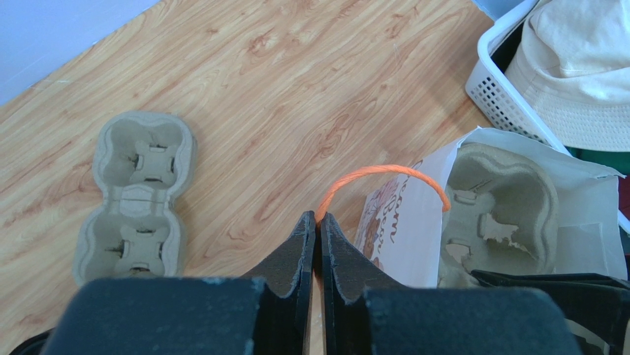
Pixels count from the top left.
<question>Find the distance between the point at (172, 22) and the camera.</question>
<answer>0.479 meters.</answer>
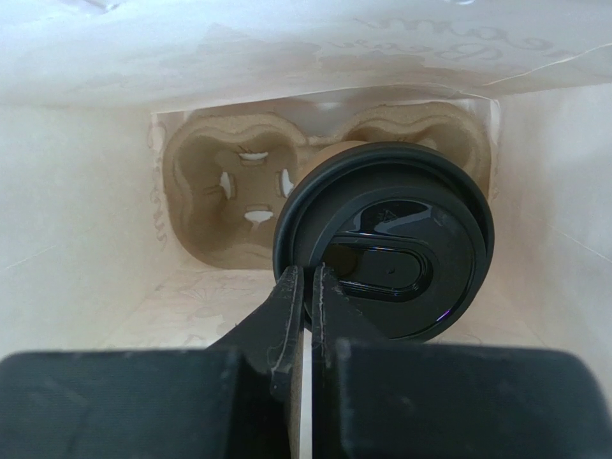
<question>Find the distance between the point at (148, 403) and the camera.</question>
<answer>0.032 meters.</answer>
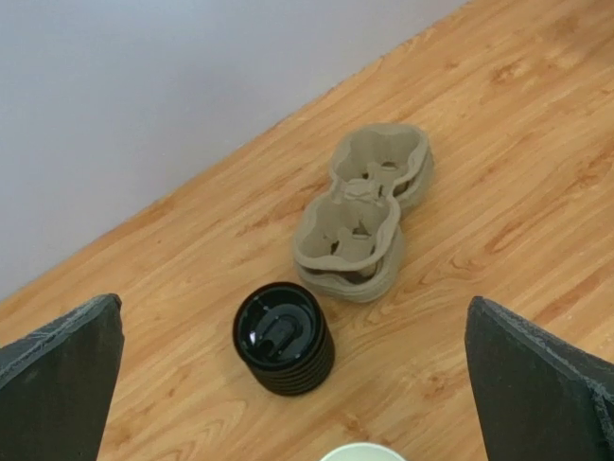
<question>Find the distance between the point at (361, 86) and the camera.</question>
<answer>0.863 meters.</answer>
